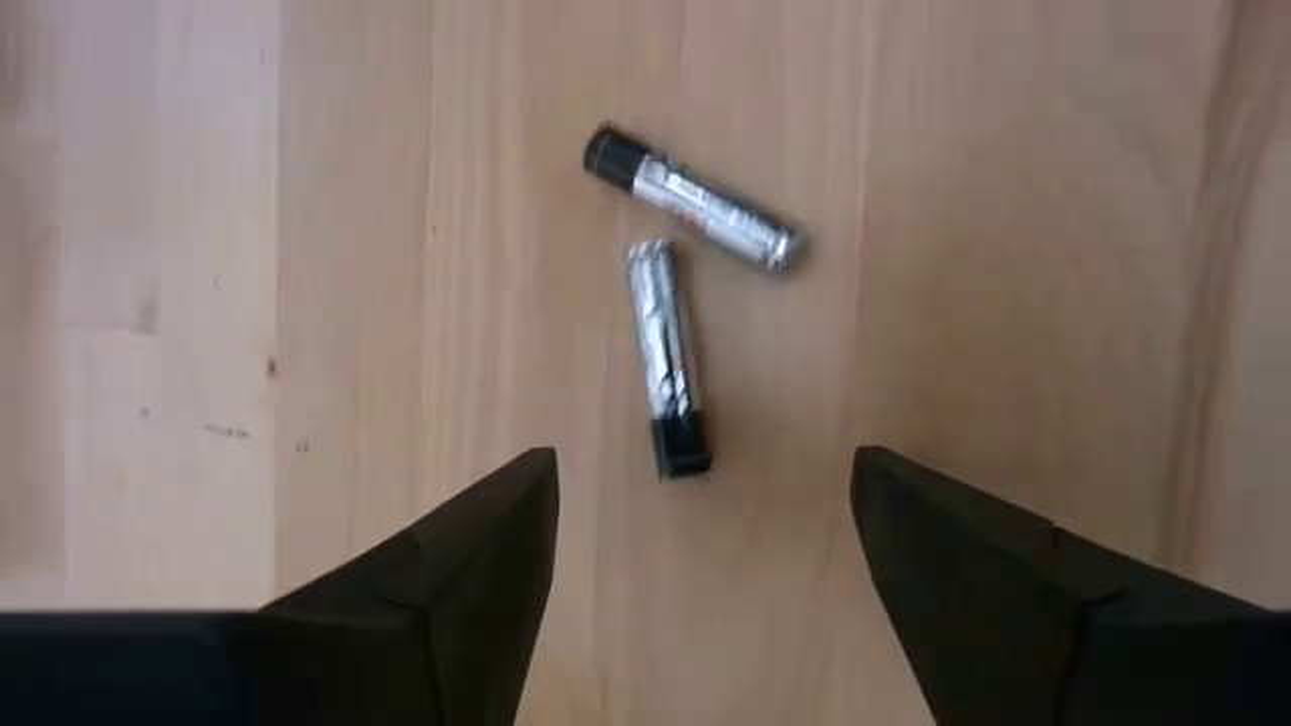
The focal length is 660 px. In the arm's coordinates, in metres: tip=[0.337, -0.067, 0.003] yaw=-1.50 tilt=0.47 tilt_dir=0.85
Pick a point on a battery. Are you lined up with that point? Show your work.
Battery: at (733, 220)
Going straight down, the gripper lands at: (730, 469)
Gap right in the picture ≈ 0.003 m
Gap up in the picture ≈ 0.044 m
Picture right, in the arm's axes = (cos(yaw), sin(yaw)) = (cos(-1.50), sin(-1.50)) = (0.071, -0.997)
Picture up, in the arm's axes = (-sin(yaw), cos(yaw)) = (0.997, 0.071)
Move = gap right * picture right + gap up * picture up = 0.003 * (0.071, -0.997) + 0.044 * (0.997, 0.071) = (0.044, 0.000) m
Goal = tip + move = (0.337, -0.067) + (0.044, 0.000) = (0.381, -0.067) m
Length of the move = sqrt(0.044^2 + 0.000^2) = 0.044 m
Lined up (within 0.02 m)? 0.044 >= 0.02, so no
